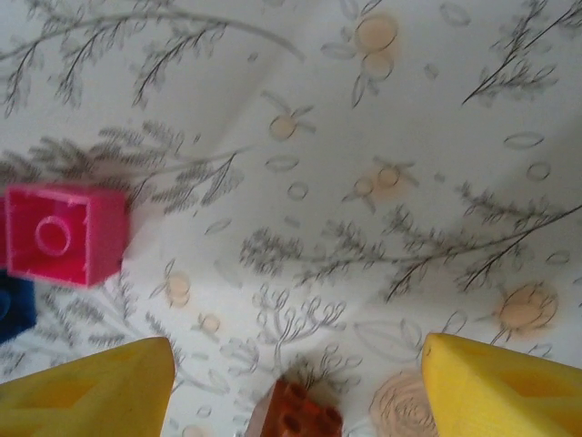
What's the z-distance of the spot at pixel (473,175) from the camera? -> The depth is 4.6 inches.
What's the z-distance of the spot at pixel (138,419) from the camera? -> The depth is 3.0 inches.
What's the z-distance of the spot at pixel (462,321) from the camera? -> The depth is 5.0 inches.
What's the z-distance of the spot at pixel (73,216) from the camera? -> The depth is 4.8 inches.
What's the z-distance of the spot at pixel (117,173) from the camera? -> The depth is 5.3 inches.
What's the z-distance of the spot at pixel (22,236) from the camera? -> The depth is 4.9 inches.
